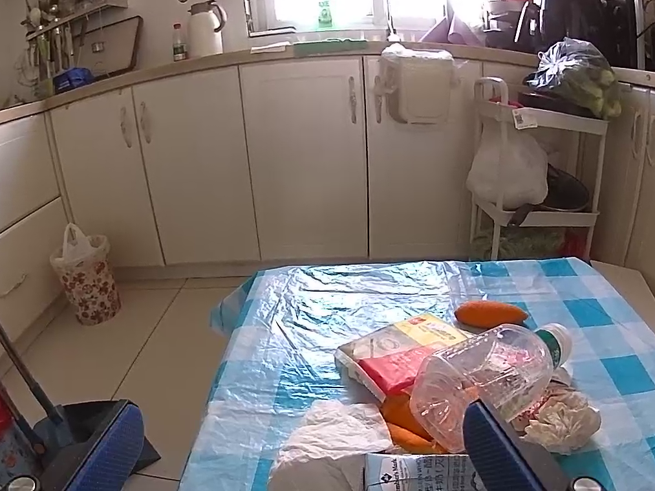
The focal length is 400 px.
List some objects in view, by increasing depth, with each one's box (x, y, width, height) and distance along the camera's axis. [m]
- clear plastic bottle: [410, 323, 162, 130]; 0.241 m
- crumpled white tissue: [523, 382, 78, 72]; 0.242 m
- orange carrot: [387, 423, 59, 32]; 0.265 m
- orange carrot: [455, 300, 73, 29]; 0.400 m
- crumpled plastic bag: [527, 38, 95, 81]; 0.705 m
- white rolling cart: [469, 77, 139, 183]; 0.826 m
- crumpled plastic bag: [466, 124, 82, 86]; 0.866 m
- black frying pan: [507, 164, 83, 63]; 0.960 m
- floral trash bin: [50, 224, 71, 101]; 1.151 m

